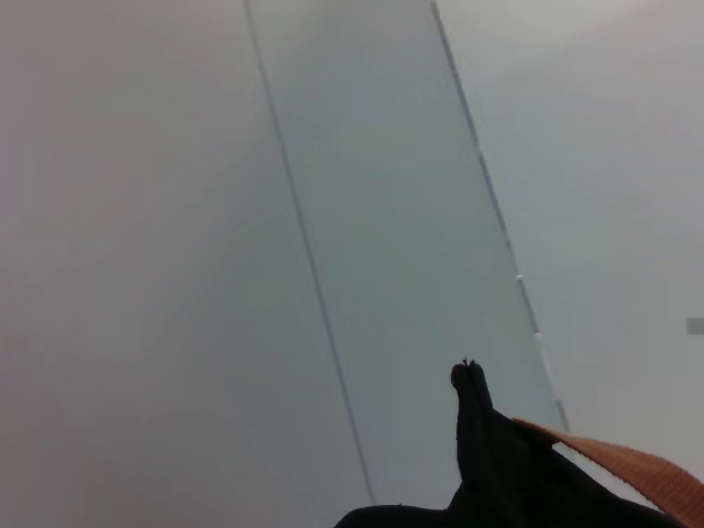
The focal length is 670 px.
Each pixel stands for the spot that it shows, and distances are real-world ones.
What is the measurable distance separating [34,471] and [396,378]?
371 mm

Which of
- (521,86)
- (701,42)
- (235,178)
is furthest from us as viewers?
(521,86)

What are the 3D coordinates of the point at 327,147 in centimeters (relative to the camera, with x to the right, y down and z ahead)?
(-2.0, -13.6, 76.7)

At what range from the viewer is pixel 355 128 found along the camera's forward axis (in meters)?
0.81

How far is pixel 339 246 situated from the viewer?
73.0 centimetres

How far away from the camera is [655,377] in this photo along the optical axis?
84.0 cm

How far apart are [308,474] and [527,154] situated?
558 mm

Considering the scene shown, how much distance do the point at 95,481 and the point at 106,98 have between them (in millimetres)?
328

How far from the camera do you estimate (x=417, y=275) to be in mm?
807

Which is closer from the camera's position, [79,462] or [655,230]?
[79,462]

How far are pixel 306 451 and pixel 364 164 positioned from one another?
350 mm

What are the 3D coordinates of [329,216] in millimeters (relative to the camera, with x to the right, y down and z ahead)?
(-17, -56, 735)

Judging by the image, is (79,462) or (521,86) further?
(521,86)

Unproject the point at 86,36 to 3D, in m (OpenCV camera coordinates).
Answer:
(-0.232, -0.207, 0.609)

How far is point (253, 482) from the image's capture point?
57.4cm

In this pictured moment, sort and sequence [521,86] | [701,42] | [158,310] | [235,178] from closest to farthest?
[158,310] → [235,178] → [701,42] → [521,86]

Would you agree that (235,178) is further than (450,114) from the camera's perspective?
No

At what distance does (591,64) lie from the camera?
89.0 centimetres

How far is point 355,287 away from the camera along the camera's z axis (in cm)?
72.7

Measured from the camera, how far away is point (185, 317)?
23.15 inches

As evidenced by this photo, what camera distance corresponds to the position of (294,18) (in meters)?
0.79

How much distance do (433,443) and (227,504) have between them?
26.5 centimetres

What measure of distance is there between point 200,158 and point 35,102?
0.496 ft
